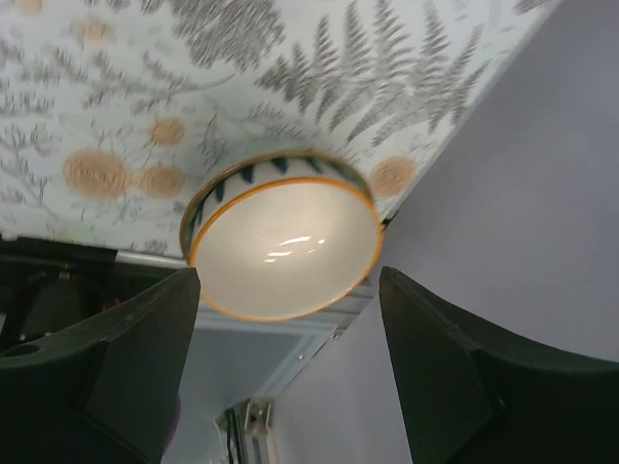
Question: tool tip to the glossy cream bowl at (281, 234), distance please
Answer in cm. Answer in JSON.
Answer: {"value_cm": 12.2}

